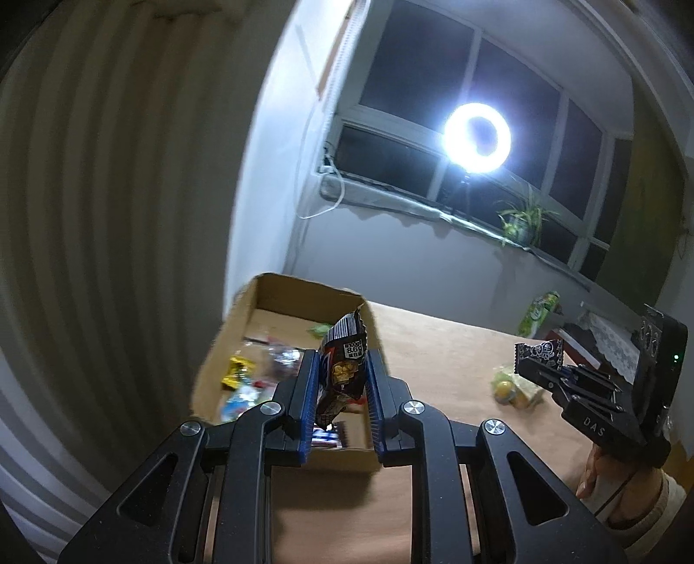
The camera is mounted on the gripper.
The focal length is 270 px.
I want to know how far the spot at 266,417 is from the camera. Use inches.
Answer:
about 2.9 in
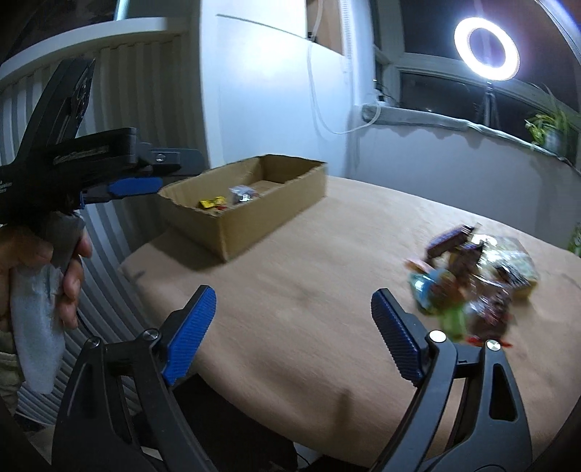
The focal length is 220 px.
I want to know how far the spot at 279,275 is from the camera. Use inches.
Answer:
about 8.9 in
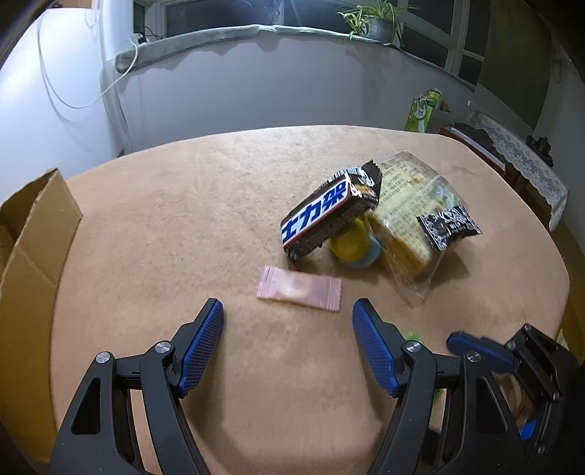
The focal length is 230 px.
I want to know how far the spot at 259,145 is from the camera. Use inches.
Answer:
about 9.7 in
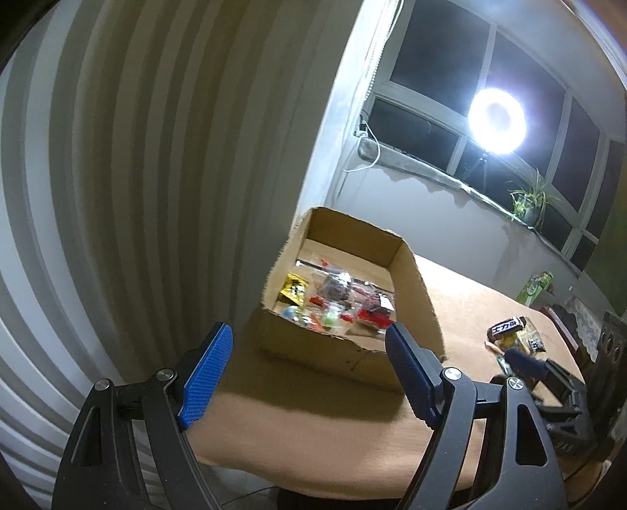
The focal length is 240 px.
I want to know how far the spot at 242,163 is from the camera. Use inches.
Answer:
about 9.1 in
